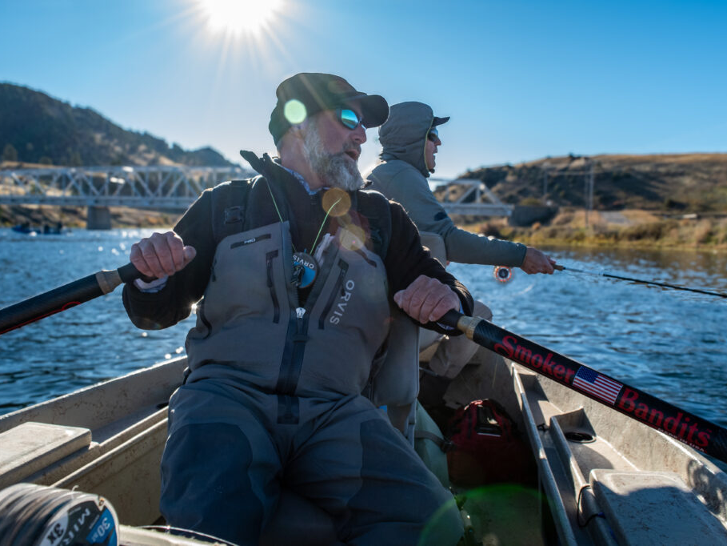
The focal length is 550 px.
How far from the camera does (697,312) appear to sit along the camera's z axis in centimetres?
1637

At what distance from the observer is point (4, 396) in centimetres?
863

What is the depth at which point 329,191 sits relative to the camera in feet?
9.65

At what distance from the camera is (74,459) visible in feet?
9.71

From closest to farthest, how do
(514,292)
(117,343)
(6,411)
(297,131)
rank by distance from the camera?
(297,131), (6,411), (117,343), (514,292)

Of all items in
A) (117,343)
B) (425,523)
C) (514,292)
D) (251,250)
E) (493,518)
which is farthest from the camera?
(514,292)

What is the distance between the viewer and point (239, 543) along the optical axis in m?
1.89

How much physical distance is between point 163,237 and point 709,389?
9205 millimetres

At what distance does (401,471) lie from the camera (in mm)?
2181

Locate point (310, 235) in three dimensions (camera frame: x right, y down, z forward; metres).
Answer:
(-0.27, -0.19, 2.80)

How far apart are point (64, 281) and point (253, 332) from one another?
998 inches

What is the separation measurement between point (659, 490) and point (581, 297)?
19685 mm

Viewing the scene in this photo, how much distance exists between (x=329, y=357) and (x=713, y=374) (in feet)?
31.7

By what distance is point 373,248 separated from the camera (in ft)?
9.28

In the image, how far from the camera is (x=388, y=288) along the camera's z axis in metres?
2.94

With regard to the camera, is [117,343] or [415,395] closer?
[415,395]

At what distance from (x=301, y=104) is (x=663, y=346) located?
11.5m

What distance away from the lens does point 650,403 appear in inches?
81.7

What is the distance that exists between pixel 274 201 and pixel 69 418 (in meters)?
2.41

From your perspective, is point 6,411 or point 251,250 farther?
point 6,411

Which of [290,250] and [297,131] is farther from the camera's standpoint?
[297,131]

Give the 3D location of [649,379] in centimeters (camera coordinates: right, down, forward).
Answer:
(487, 182, 932)

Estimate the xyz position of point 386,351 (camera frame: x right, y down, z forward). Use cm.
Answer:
(13, 42, 297)
